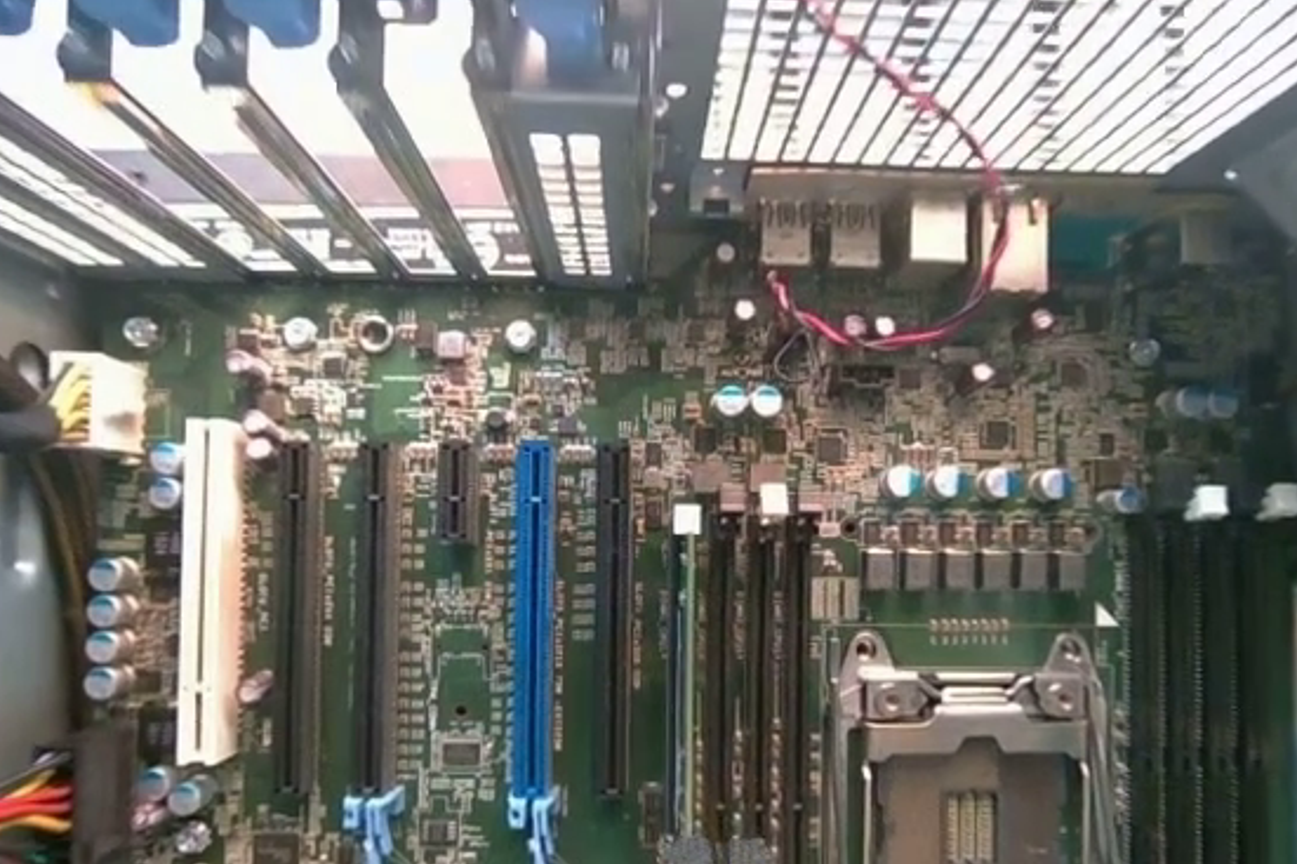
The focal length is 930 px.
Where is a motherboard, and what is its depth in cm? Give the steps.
Position in the image: (526, 589)
Endpoints: (96, 662), (1275, 619)
Apparent span = √((1275 − 96)² + (662 − 619)²) = 1180 px
Actual span ≈ 31.6 cm
Depth = focal length × actual span ÷ apparent span = 930 × 31.6 ÷ 1180 = 24.9 cm
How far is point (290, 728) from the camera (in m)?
0.23
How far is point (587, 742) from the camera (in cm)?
24.7
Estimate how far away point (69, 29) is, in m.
0.14
